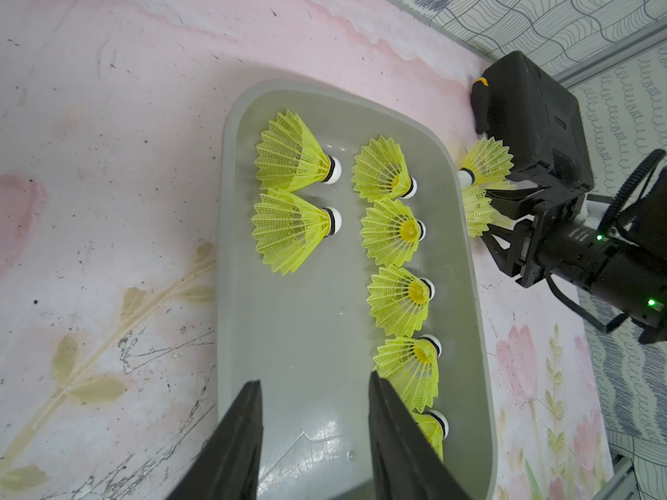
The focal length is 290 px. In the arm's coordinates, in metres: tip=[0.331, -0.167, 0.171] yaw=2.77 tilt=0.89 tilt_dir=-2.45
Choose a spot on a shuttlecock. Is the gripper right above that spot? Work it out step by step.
Shuttlecock: pixel (292, 161)
Spot straight below the gripper: (213, 354)
Offset right in the image: about 0.038 m
Offset up in the image: about 0.136 m
Image right, in the arm's axes = (cos(yaw), sin(yaw)) = (cos(2.77), sin(2.77)) = (-0.932, 0.363)
Image up, in the arm's axes = (-sin(yaw), cos(yaw)) = (-0.363, -0.932)
Move = offset right * image right + offset up * image up = 0.038 * (-0.932, 0.363) + 0.136 * (-0.363, -0.932) = (-0.085, -0.113) m
New position = tip + move = (0.331, -0.167) + (-0.085, -0.113) = (0.246, -0.280) m
Length of the move = sqrt((-0.085)^2 + (-0.113)^2) = 0.141 m
Lined up (within 0.02 m)? 0.141 >= 0.02, so no
